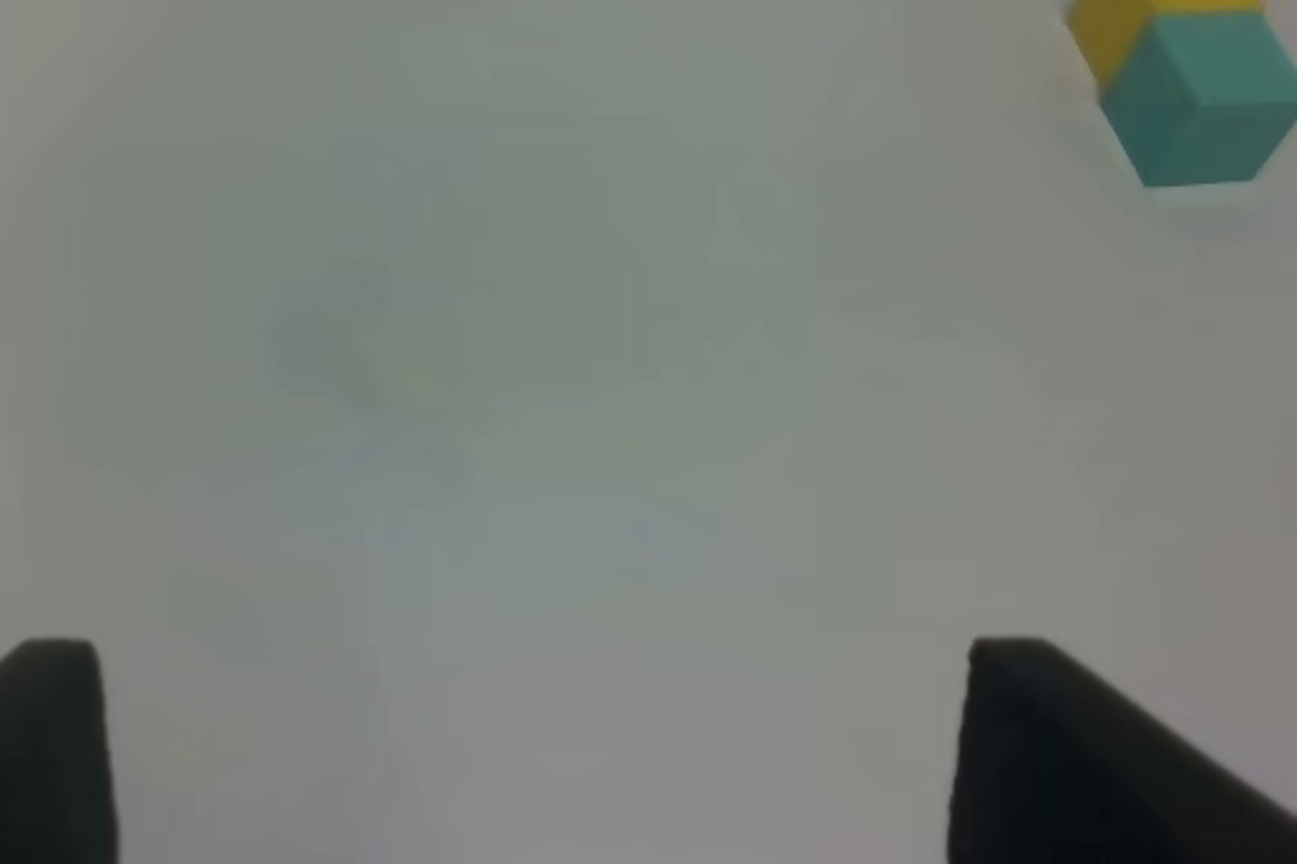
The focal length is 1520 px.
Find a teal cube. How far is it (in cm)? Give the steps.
Pixel: (1200, 104)
Endpoints: (1198, 13), (1198, 182)
Apparent size = 182 − 13 = 169 px
True size ≈ 5.2 cm
Depth = focal length × true size ÷ apparent size = 1520 × 5.2 ÷ 169 = 46.8 cm
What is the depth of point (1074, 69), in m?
0.516
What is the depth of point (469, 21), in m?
0.503
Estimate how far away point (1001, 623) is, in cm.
38.6
